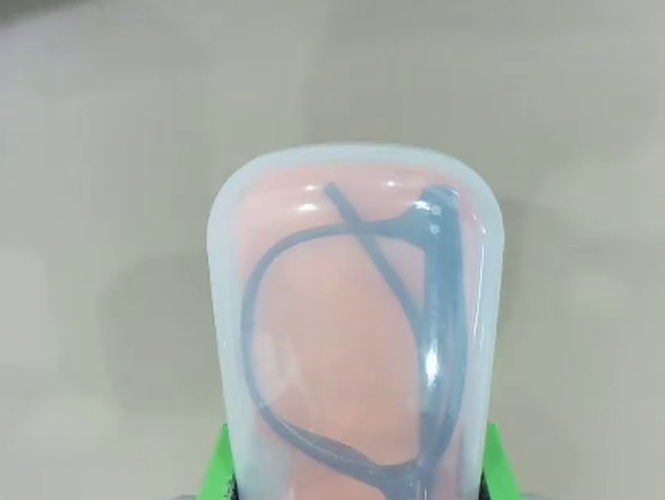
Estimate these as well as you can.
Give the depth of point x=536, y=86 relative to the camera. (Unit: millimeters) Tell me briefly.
Point x=536, y=86 sits 216 mm from the camera.
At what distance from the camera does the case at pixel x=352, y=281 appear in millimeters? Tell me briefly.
Measured from the camera, the case at pixel x=352, y=281 is 115 mm away.
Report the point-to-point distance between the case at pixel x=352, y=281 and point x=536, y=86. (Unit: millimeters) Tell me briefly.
The distance of the case at pixel x=352, y=281 from point x=536, y=86 is about 146 mm.
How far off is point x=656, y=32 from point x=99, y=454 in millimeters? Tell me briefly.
The segment joining point x=99, y=454 and point x=656, y=32 has a length of 319 mm.
